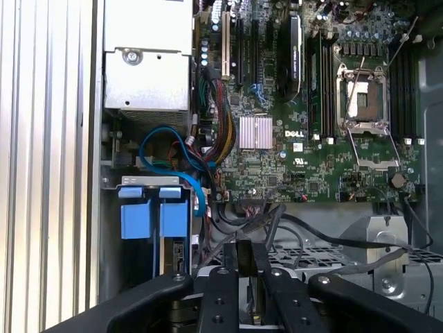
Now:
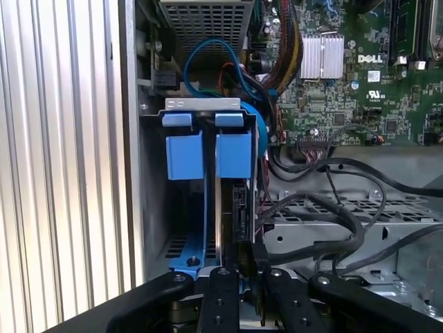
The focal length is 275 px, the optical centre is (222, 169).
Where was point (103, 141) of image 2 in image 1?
[68, 197]
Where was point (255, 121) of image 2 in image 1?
[190, 193]
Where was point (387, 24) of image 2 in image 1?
[305, 109]
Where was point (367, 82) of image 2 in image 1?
[293, 151]
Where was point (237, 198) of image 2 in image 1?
[177, 252]
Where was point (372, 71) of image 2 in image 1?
[296, 143]
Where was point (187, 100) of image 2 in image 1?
[138, 177]
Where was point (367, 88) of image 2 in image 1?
[293, 156]
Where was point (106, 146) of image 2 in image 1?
[71, 202]
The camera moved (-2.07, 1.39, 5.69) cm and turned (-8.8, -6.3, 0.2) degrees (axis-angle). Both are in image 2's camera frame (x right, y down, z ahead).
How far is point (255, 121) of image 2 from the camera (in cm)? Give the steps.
Match in image 1: (190, 193)
Lens distortion: small
Corrected for the turn = (190, 193) rotated by (8.8, 6.3, -0.2) degrees = (220, 151)
Parallax in x = 220 - 255 = -35 px
Pixels from centre = 220 - 222 = -2 px
Depth = (focal length · move right - pixels from centre · move ahead) / parallax = (275 · (-2.07) - (-2) · 5.69) / (-35) = (-569.25 - (-11.38)) / (-35) = -557.87 / (-35) = 15.9 cm
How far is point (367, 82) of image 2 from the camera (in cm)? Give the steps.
Match in image 1: (293, 151)
Lens distortion: small
Corrected for the turn = (293, 151) rotated by (8.8, 6.3, -0.2) degrees = (328, 106)
Parallax in x = 328 - 367 = -39 px
Pixels from centre = 328 - 222 = 106 px
Depth = (focal length · move right - pixels from centre · move ahead) / parallax = (275 · (-2.07) - 106 · 5.69) / (-39) = (-569.25 - 603.14) / (-39) = -1172.39 / (-39) = 30.1 cm
